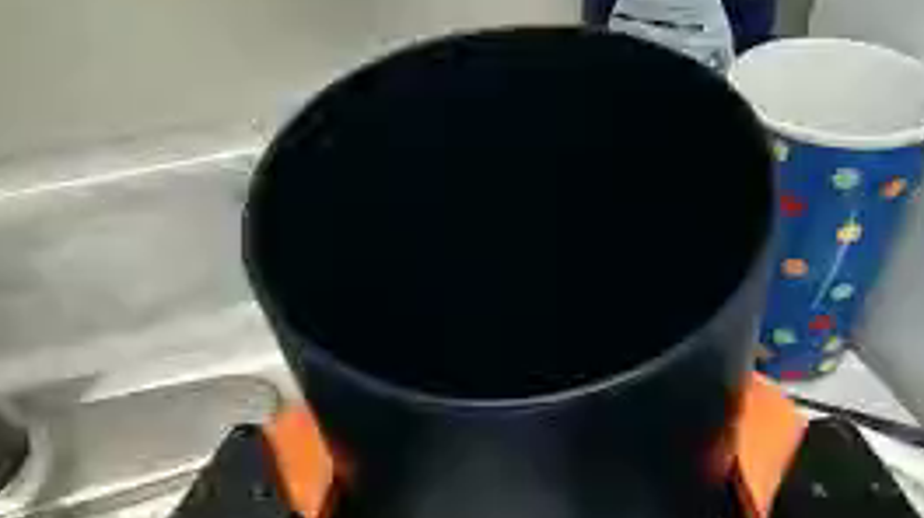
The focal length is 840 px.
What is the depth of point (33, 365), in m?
0.411
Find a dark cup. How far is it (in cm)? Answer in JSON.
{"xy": [512, 229], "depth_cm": 14.2}
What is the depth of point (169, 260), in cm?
41.5
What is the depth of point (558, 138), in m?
0.132
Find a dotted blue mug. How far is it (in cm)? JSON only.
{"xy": [838, 166], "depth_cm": 31.3}
